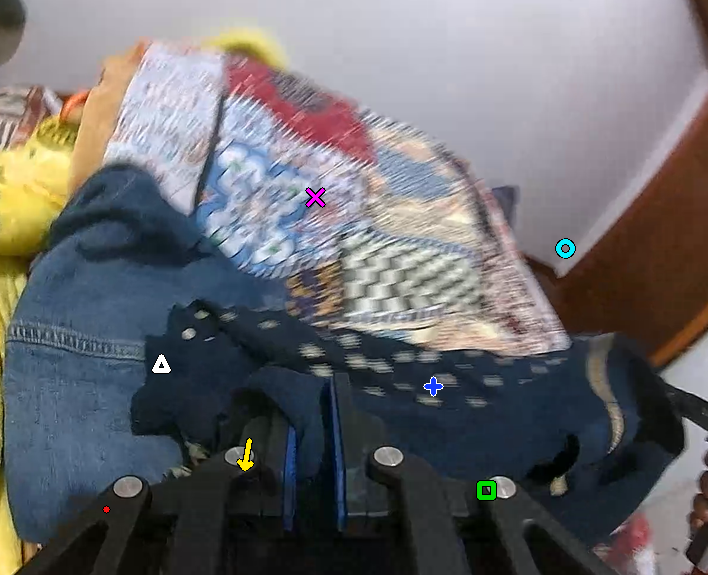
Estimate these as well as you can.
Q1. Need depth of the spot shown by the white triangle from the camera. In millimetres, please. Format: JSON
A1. {"value_mm": 203}

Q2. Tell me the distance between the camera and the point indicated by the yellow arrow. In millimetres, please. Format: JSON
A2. {"value_mm": 68}

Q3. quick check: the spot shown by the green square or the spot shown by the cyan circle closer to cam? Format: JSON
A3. {"value": "spot shown by the green square"}

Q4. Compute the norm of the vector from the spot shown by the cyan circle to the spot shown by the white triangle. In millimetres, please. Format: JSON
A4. {"value_mm": 2316}

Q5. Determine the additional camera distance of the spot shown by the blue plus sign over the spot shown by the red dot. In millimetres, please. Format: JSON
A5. {"value_mm": 161}

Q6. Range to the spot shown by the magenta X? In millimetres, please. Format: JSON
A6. {"value_mm": 404}

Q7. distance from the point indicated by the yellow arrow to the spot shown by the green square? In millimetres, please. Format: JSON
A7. {"value_mm": 52}

